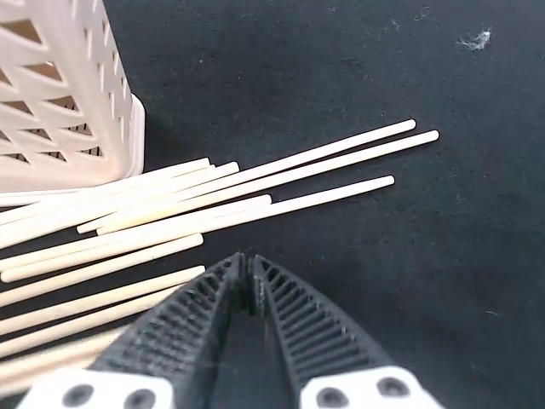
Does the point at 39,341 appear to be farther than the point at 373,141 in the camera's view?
No

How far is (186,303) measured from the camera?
0.345ft

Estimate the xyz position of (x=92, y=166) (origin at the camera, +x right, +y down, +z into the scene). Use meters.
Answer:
(-0.081, -0.015, 0.180)

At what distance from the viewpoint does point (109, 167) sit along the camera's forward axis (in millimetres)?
184

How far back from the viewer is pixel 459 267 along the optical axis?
18.6cm

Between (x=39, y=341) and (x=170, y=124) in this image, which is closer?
(x=39, y=341)

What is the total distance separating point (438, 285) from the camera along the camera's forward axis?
0.598 feet

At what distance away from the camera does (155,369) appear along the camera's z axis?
0.271ft

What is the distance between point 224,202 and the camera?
19.7cm

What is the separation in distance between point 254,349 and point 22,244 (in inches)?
4.72

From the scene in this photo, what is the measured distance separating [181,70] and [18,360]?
0.172 meters

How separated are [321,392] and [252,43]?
21.9cm

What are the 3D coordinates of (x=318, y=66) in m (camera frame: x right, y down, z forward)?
(0.032, -0.081, 0.238)

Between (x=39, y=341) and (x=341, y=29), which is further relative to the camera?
(x=341, y=29)

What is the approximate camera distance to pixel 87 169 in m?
0.181

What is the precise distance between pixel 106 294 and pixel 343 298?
0.108 metres

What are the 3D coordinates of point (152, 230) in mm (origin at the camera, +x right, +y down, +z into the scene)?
(-55, 15, 187)

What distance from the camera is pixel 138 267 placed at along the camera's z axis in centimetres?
18.3

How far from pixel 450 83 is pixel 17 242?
250 millimetres

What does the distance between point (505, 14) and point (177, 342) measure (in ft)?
0.966

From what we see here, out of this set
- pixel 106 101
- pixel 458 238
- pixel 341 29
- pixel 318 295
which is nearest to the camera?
pixel 318 295

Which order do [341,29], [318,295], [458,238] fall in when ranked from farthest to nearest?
1. [341,29]
2. [458,238]
3. [318,295]

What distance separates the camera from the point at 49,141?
6.31 inches
